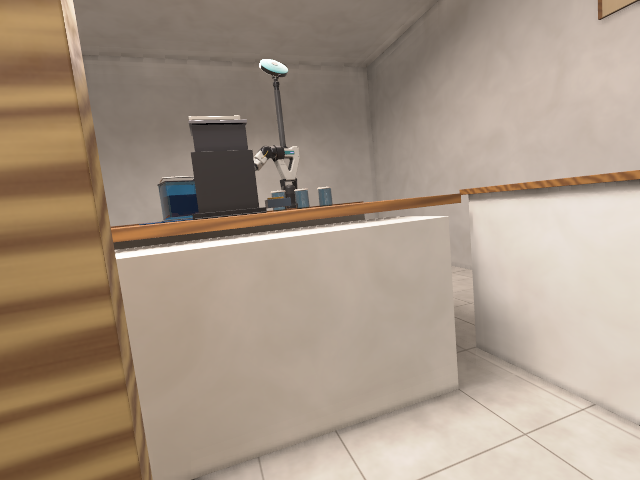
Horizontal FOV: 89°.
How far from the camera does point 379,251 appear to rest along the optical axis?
4.235 feet

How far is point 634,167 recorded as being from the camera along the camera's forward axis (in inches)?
85.61

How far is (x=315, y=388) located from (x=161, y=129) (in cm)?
425.0

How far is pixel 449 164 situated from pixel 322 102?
229.4 centimetres

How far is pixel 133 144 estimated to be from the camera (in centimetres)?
424.2

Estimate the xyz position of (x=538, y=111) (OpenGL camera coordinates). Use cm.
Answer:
(182.4, 107.3, -272.9)

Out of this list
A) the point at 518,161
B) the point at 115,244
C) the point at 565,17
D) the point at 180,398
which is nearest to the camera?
the point at 180,398

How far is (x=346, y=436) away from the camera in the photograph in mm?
1243

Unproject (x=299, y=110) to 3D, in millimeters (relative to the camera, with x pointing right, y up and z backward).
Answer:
(-309, 1952, -4927)

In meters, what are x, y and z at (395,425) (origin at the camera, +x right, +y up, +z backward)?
(0.295, -0.724, -1.276)

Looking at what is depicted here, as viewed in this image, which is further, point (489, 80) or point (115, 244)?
point (489, 80)

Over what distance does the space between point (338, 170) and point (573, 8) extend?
3.262 metres

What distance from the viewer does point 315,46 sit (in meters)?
4.383

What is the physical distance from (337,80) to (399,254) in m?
4.548

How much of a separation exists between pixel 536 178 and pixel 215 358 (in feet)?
9.694

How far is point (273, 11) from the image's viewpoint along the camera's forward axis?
11.547 feet

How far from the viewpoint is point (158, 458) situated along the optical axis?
3.515 feet

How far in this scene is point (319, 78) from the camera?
4.996 metres

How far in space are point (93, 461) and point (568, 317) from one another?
63.25 inches

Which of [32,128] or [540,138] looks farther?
[540,138]

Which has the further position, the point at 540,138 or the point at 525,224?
the point at 540,138

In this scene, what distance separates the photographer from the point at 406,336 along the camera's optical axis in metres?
1.359

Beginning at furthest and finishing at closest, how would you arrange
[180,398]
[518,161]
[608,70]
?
[518,161], [608,70], [180,398]
